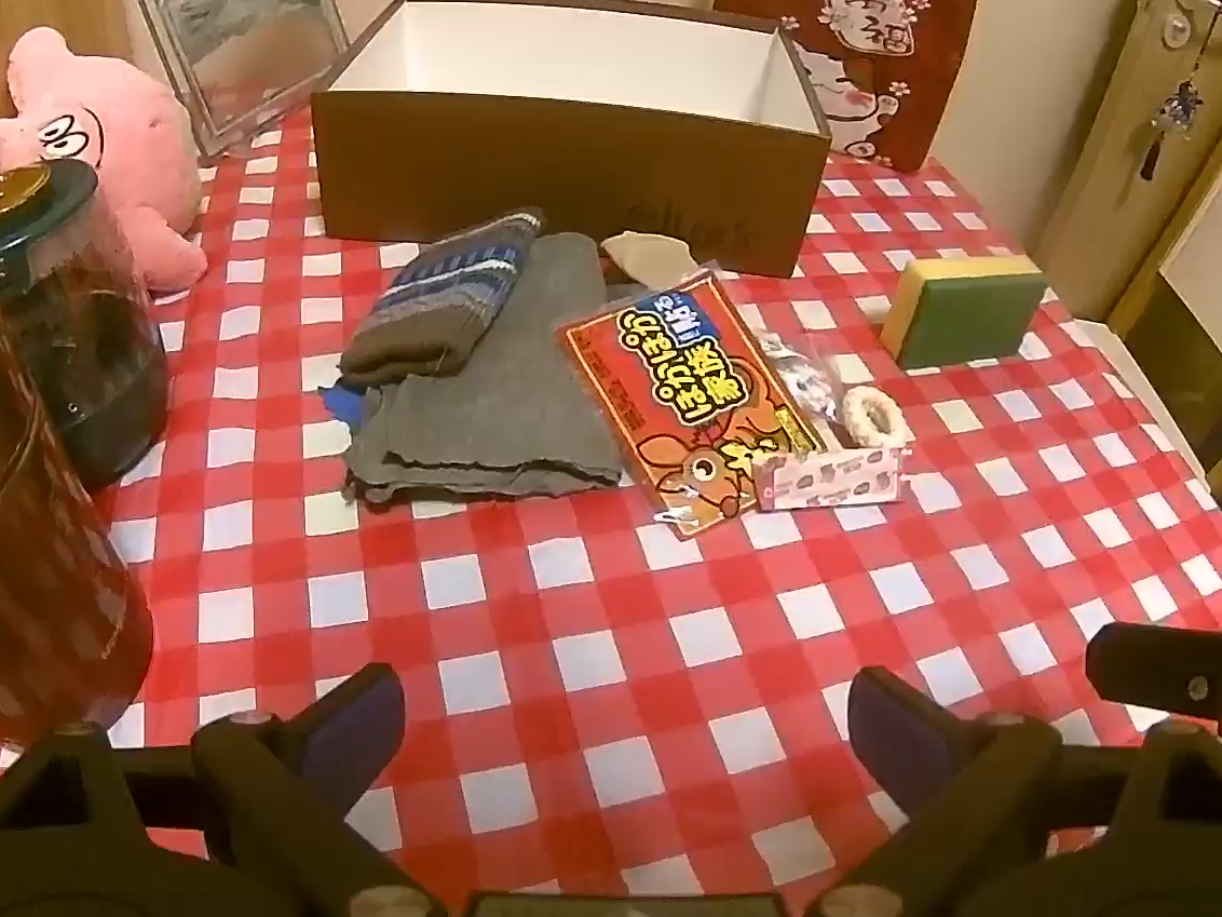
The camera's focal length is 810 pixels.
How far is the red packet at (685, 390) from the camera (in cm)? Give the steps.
True size ≈ 13.6 cm
Edge pixels: (628, 305), (758, 499)
Size in pixels = √((758 - 628)² + (499 - 305)²) = 234 px
Distance from the camera = focal length × true size / size in pixels = 810 × 13.6 / 234 = 47.1 cm
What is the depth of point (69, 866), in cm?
5.3
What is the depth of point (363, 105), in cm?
46.5
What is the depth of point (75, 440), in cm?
35.0
